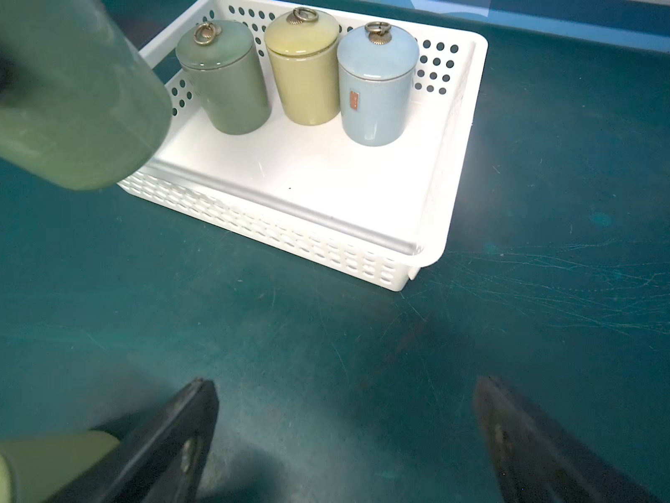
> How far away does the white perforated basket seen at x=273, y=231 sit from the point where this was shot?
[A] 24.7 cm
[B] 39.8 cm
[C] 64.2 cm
A
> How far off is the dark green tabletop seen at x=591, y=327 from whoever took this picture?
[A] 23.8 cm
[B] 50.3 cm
A
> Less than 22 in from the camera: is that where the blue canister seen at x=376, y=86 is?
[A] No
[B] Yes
B
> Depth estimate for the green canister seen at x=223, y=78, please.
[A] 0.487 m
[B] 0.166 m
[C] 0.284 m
C
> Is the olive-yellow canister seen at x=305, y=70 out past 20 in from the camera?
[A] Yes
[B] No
B
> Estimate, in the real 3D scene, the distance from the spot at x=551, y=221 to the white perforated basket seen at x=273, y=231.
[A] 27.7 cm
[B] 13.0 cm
A
